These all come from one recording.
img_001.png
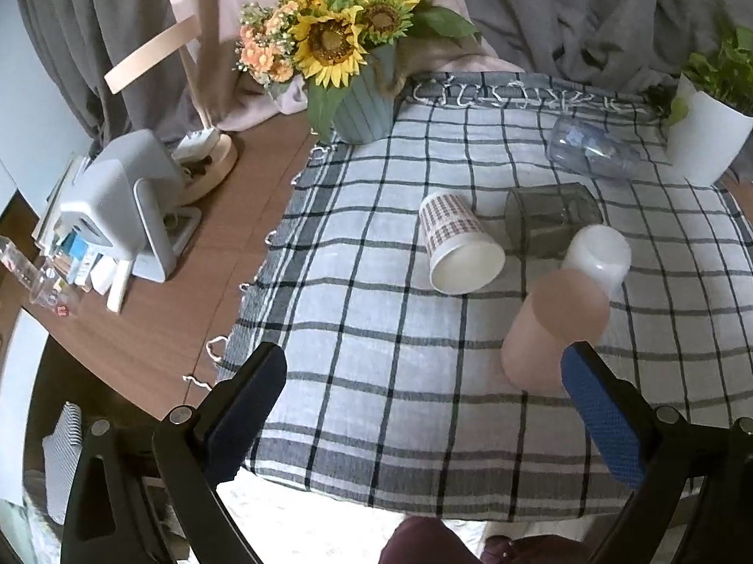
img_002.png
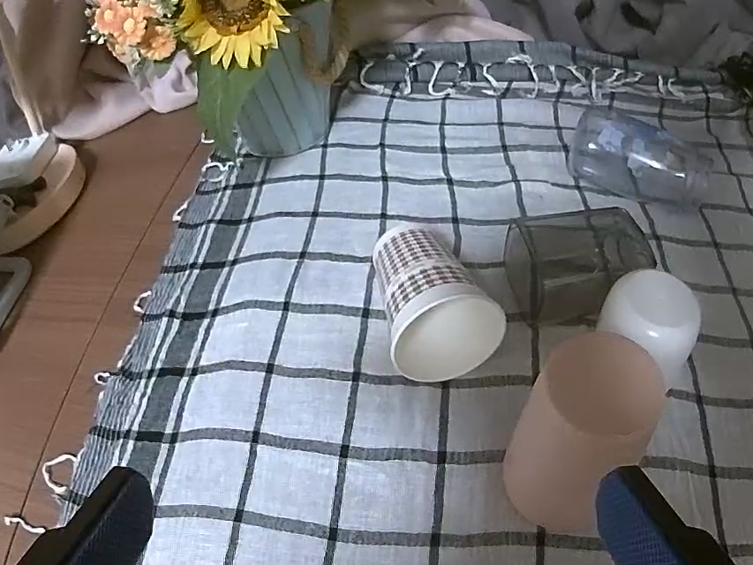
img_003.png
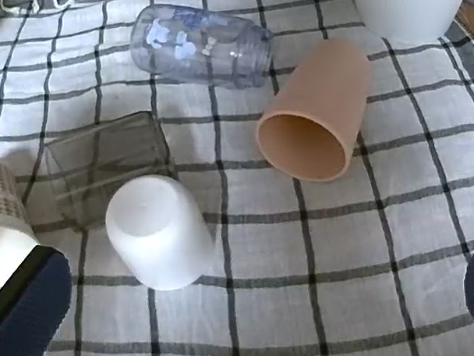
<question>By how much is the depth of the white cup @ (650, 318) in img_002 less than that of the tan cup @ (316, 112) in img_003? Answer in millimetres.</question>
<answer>50 millimetres.</answer>
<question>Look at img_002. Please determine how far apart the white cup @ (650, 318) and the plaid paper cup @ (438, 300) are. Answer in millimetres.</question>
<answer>Around 127 millimetres.</answer>
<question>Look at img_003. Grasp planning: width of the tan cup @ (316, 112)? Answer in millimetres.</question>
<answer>Around 67 millimetres.</answer>
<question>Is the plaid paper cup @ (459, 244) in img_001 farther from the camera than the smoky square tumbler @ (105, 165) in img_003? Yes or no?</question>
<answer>No.</answer>
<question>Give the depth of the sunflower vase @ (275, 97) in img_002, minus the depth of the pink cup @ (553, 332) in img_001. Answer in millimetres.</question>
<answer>276 millimetres.</answer>
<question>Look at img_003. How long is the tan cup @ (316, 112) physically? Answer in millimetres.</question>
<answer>Around 121 millimetres.</answer>
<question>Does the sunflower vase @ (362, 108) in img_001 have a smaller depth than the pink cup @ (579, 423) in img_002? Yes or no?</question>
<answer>No.</answer>
